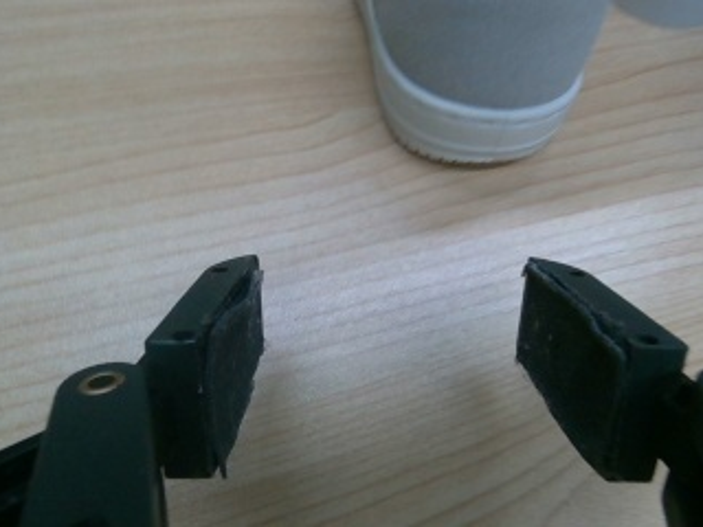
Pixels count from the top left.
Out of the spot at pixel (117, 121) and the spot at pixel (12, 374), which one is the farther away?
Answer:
The spot at pixel (117, 121).
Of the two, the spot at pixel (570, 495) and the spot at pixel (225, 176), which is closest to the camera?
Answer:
The nearer one is the spot at pixel (570, 495).
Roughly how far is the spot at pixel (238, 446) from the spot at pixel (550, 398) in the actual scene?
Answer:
Around 0.067m.
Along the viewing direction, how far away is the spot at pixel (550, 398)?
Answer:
Looks like 0.087m.
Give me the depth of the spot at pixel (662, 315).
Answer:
The depth is 0.127m.
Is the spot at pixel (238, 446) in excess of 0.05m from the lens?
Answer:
yep
